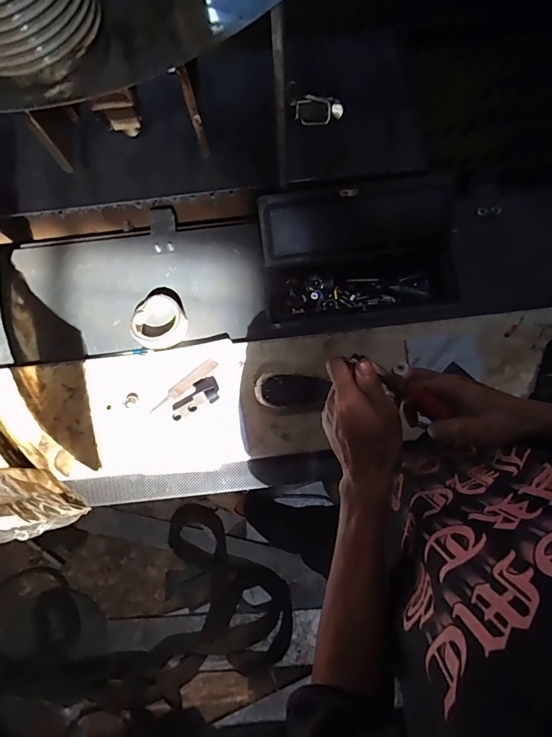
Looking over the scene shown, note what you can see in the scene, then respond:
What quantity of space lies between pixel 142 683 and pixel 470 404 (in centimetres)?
147.0

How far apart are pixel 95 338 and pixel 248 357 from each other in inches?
12.06

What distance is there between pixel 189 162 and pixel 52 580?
138.2cm

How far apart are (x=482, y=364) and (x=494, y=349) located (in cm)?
3.4

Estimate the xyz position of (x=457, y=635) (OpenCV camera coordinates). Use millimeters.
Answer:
(112, 164, 261)

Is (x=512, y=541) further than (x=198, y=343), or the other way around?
(x=198, y=343)

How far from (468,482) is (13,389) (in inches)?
29.81

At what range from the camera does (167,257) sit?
2.763 feet

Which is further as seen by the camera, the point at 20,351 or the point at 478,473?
the point at 20,351

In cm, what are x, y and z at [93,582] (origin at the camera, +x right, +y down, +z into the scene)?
(-61.7, 72.2, 143.5)

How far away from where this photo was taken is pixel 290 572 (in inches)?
54.79

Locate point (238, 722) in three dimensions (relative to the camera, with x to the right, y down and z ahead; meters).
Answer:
(-0.113, 1.078, 1.296)

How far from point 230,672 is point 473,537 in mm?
1353

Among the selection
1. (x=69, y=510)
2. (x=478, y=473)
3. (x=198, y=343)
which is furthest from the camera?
(x=198, y=343)

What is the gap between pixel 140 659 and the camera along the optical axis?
1.372m

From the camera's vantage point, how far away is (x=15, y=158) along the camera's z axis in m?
0.821

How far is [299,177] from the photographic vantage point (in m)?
0.823

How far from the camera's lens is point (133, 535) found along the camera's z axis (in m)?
1.477

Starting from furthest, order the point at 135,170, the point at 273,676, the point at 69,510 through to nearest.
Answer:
the point at 273,676
the point at 135,170
the point at 69,510

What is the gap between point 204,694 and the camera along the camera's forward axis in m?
1.330

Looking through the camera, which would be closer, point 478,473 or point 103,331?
point 478,473

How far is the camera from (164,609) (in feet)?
4.637

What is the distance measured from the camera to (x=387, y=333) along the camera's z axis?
0.772m
